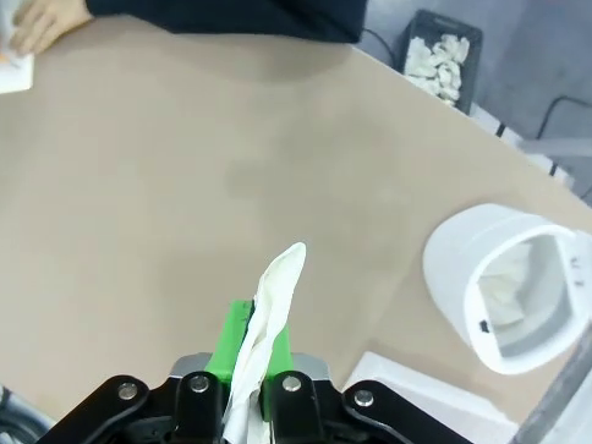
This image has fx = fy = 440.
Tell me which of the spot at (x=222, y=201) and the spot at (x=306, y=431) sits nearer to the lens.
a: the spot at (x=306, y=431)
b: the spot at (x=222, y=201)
a
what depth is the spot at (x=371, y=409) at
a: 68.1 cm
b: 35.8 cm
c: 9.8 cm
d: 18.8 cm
c
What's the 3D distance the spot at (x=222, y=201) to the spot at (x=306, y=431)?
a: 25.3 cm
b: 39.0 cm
b
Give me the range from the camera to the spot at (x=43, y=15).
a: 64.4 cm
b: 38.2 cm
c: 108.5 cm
b
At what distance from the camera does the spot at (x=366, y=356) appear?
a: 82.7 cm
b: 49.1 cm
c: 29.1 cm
b
